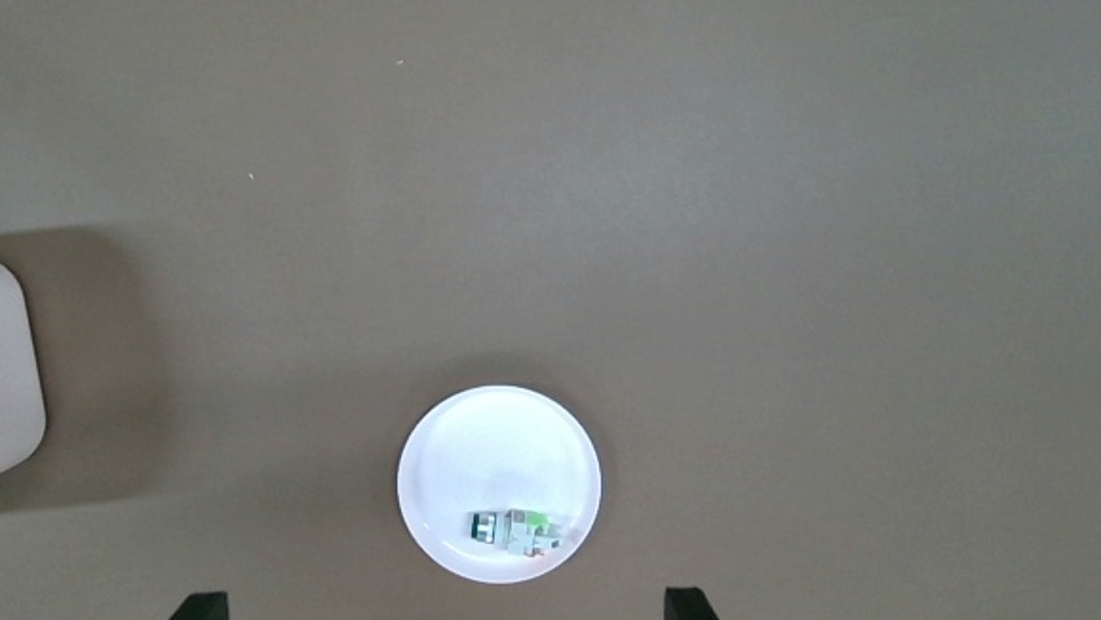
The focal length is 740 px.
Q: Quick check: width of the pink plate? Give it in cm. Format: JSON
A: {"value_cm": 18.7}
